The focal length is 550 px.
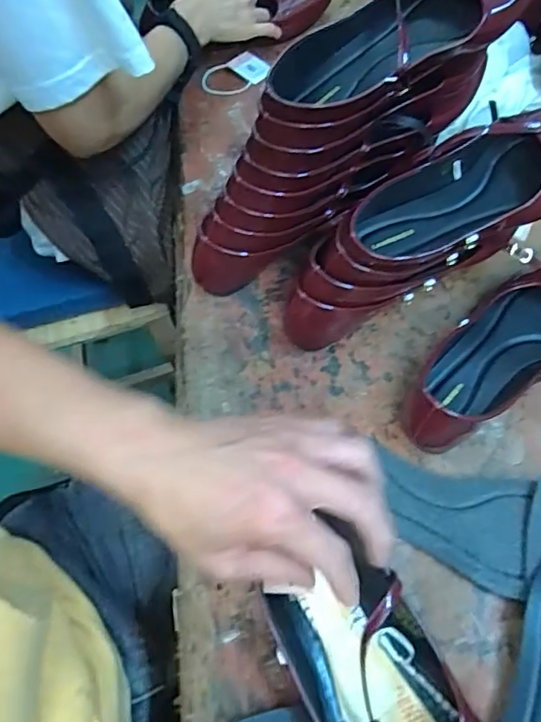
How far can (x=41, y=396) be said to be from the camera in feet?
1.082

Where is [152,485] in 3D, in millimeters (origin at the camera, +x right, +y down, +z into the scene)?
(-62, 63, 319)

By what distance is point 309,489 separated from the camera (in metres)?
0.313

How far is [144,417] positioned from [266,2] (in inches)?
24.34

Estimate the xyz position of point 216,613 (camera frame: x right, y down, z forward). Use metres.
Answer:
(-0.035, 0.170, 0.422)

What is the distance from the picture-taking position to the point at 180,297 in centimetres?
54.8

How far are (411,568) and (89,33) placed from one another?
46.4 cm

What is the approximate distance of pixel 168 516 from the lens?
317 millimetres

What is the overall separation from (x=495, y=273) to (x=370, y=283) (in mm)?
164

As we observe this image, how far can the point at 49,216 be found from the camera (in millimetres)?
623

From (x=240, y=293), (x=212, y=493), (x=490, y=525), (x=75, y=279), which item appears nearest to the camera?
(x=212, y=493)

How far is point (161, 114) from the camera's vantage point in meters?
0.657

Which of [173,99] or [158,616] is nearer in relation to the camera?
[158,616]

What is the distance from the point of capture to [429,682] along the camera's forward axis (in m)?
0.386

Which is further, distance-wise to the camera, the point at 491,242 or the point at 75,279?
the point at 75,279

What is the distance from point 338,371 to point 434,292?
0.406 feet

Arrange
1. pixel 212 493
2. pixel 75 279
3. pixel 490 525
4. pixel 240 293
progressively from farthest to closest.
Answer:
pixel 75 279
pixel 240 293
pixel 490 525
pixel 212 493

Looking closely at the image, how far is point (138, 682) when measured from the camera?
0.487 meters

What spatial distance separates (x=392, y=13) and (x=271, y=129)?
14.3 centimetres

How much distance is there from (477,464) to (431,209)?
0.213 m

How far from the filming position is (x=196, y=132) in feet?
2.074

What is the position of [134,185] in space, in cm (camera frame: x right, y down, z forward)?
(-15.4, -20.3, 61.3)
